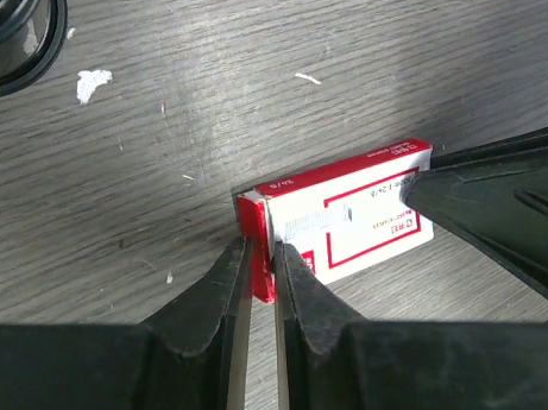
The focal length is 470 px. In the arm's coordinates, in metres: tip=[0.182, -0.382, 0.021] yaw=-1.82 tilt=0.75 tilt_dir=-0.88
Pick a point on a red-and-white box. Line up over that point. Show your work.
Red-and-white box: at (340, 212)
Where the gripper would land: (260, 248)
Gap right in the image ~ 0.028 m
Gap up in the image ~ 0.009 m
Image right, in the arm's axes = (cos(yaw), sin(yaw)) = (cos(-1.82), sin(-1.82)) = (-0.247, -0.969)
Image up, in the arm's axes = (-sin(yaw), cos(yaw)) = (0.969, -0.247)
Move = gap right * image right + gap up * image up = 0.028 * (-0.247, -0.969) + 0.009 * (0.969, -0.247) = (0.002, -0.029) m
Target = tip + move = (0.182, -0.382) + (0.002, -0.029) = (0.184, -0.411) m
Length of the move = sqrt(0.002**2 + (-0.029)**2) = 0.029 m
Lined up to begin with (within 0.02 m)? 0.029 >= 0.02, so no
